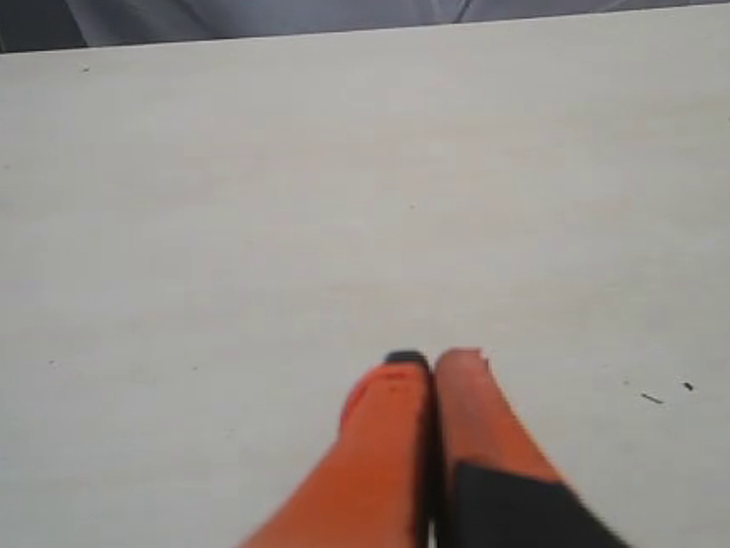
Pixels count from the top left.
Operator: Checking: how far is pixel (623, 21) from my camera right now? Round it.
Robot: Looks like 26 in.
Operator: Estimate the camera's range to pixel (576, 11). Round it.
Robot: Looks like 32 in.
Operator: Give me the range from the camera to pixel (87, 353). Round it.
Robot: Close to 16 in.
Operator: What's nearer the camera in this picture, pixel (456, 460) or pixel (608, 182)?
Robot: Pixel (456, 460) is closer.
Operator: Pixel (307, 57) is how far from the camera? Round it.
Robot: Around 25 in.
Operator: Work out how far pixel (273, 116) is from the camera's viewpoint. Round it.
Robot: Close to 22 in.
